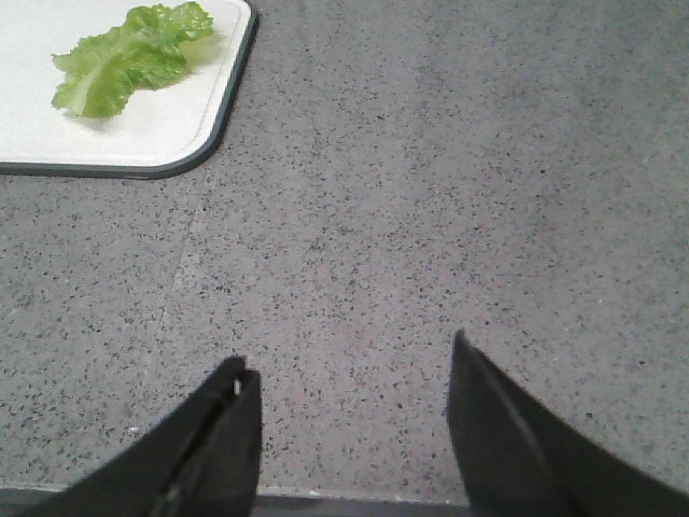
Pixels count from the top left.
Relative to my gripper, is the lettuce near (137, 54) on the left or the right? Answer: The lettuce near (137, 54)? left.
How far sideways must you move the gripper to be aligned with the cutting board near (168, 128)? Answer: Close to 13 cm to the left.
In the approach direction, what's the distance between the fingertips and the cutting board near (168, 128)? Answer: I'd say 30 cm.
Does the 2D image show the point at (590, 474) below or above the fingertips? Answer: The point at (590, 474) appears below the fingertips in the 2D image.
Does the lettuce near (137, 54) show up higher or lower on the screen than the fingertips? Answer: The lettuce near (137, 54) is higher in the picture.
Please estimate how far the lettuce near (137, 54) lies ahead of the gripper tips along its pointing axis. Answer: Looks like 36 cm.
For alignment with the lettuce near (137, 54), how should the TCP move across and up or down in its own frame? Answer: The gripper should go 17 cm to the left and 6 cm up.
